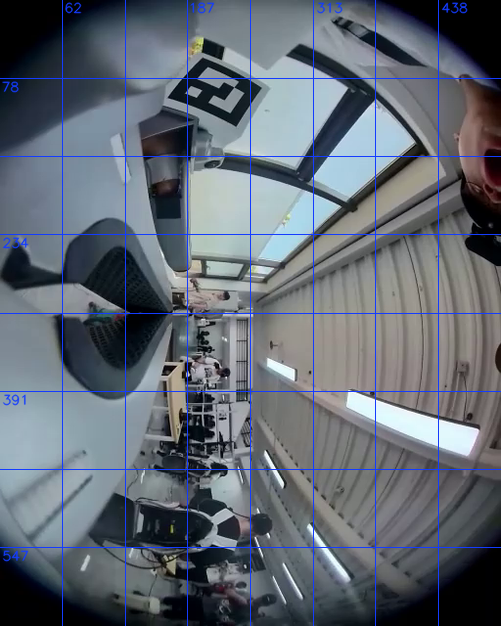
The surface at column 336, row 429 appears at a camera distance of five feet.
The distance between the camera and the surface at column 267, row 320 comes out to fourteen feet.
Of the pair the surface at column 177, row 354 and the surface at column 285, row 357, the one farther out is the surface at column 177, row 354.
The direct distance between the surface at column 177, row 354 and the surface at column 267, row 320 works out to nine feet.
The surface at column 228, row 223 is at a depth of five feet.
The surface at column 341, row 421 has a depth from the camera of five feet.
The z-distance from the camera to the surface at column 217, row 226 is five feet.
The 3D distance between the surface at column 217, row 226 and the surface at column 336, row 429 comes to ten feet.
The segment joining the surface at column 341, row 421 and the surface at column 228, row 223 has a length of nine feet.
